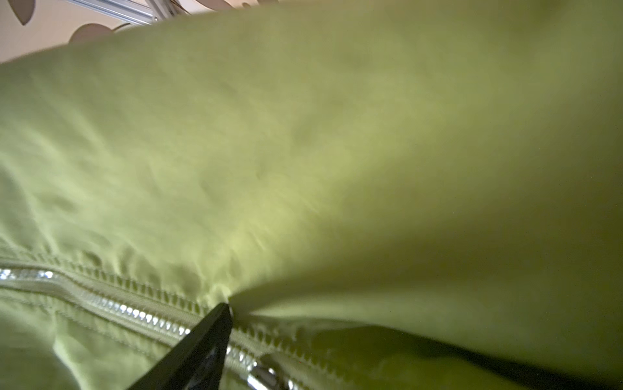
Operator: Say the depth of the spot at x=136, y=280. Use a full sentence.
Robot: The depth of the spot at x=136, y=280 is 11.7cm.
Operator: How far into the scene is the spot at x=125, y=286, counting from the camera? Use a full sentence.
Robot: The camera is separated from the spot at x=125, y=286 by 11.7cm.
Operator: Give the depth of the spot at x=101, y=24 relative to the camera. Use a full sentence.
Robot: The spot at x=101, y=24 lies at roughly 51.0cm from the camera.
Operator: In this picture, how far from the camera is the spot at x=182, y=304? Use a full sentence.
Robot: The distance between the lens and the spot at x=182, y=304 is 11.3cm.
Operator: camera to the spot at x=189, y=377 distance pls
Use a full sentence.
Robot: The camera sees the spot at x=189, y=377 at a depth of 7.4cm.
